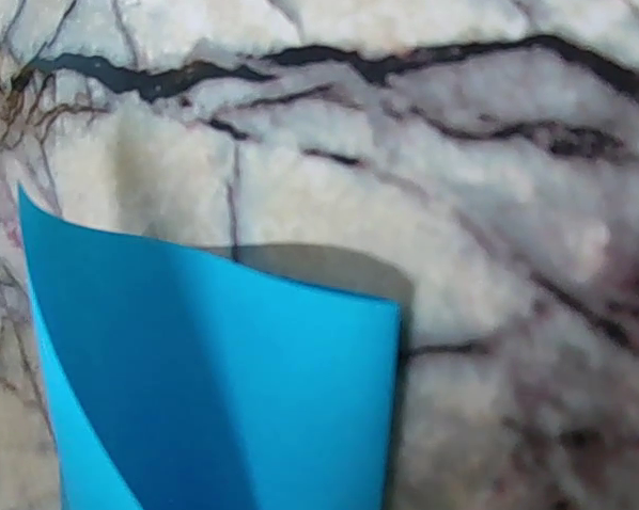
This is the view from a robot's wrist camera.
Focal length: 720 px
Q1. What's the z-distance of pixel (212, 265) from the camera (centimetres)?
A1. 9.7 cm

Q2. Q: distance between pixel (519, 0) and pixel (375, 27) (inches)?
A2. 0.8 in

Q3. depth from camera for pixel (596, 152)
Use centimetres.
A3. 6.6 cm

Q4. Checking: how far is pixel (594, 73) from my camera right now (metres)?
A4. 0.065 m

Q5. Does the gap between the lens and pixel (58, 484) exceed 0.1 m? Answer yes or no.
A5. yes

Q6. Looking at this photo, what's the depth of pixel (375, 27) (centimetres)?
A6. 8.6 cm

